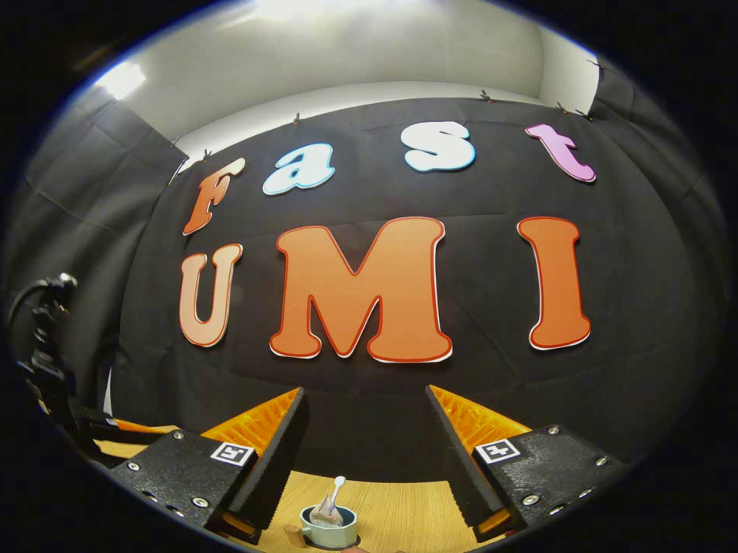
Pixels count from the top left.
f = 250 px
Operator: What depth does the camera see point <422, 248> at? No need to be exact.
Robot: It's 45 cm away.
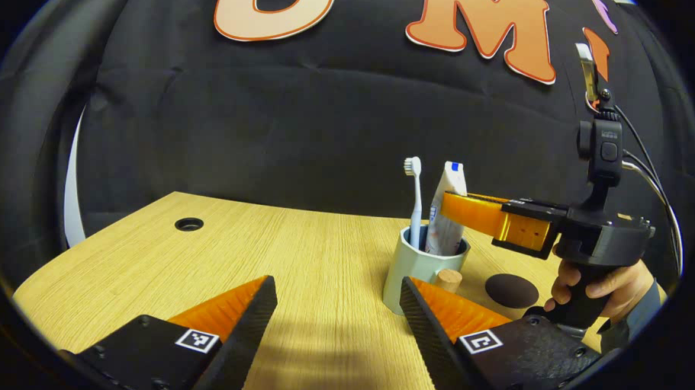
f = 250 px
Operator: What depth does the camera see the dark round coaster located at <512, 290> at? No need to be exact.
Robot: It's 29 cm away.
